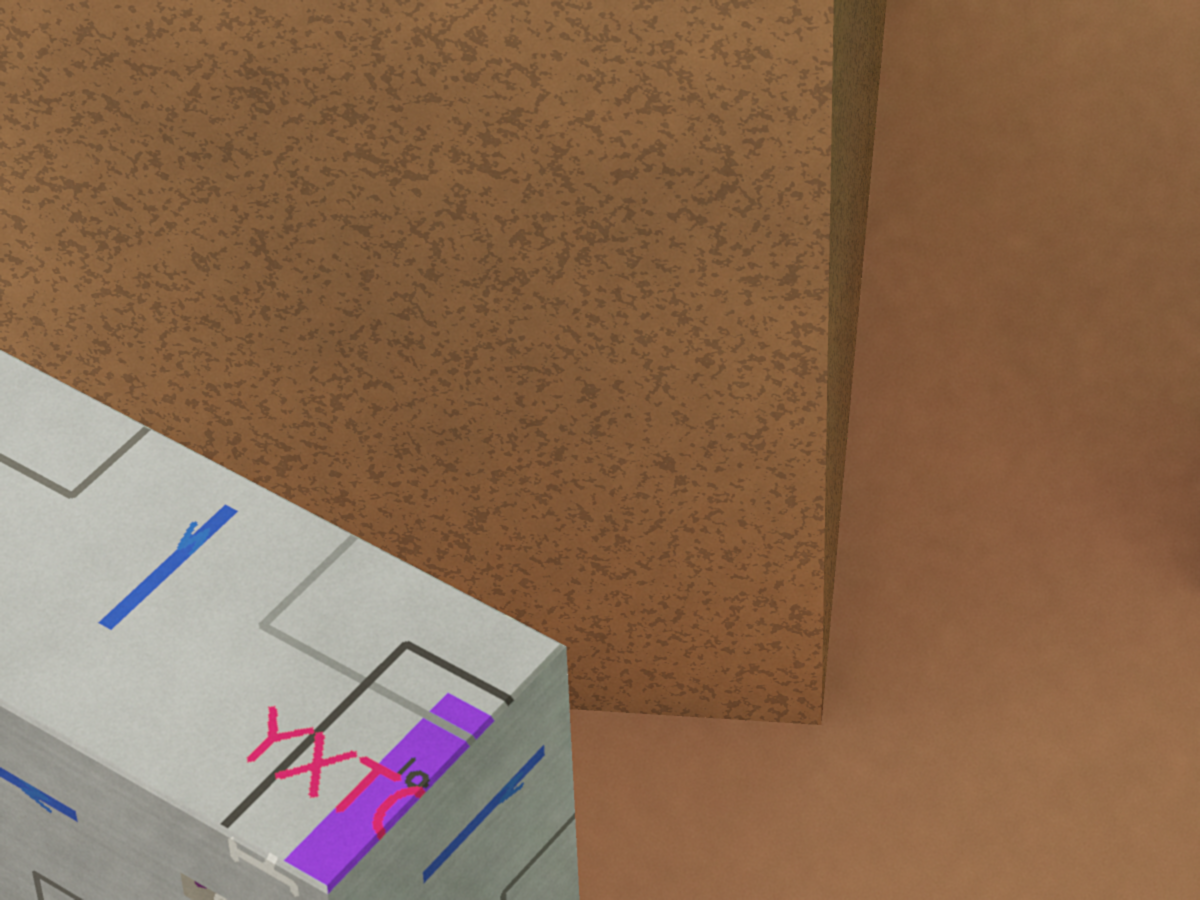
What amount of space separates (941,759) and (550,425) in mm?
127

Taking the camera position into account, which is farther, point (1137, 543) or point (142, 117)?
point (1137, 543)

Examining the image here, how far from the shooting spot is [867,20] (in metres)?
0.942

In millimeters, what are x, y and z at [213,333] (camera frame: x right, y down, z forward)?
(-82, -25, 833)

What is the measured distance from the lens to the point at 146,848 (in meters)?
0.643

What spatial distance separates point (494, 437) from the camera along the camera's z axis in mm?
846

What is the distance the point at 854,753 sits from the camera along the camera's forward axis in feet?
2.937

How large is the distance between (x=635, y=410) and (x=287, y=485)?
0.271 ft

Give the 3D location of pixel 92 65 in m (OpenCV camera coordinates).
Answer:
(-0.101, -0.076, 0.783)

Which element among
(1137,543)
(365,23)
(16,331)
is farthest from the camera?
(1137,543)

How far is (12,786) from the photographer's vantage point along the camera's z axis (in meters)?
0.659

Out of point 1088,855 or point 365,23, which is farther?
point 1088,855

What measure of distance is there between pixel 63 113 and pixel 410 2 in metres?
0.080

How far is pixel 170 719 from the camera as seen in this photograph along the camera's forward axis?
63.9 centimetres

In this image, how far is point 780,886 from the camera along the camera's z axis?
869mm

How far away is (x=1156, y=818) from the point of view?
87.9 centimetres

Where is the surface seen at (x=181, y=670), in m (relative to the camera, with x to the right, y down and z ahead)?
(-0.069, 0.036, 0.647)

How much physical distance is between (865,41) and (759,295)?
147 millimetres

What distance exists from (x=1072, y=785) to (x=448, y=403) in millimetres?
169

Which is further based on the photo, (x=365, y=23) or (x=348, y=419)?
(x=348, y=419)

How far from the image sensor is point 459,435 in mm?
847

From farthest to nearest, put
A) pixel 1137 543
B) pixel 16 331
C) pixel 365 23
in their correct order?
1. pixel 1137 543
2. pixel 16 331
3. pixel 365 23

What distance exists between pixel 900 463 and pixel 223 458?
18.4cm
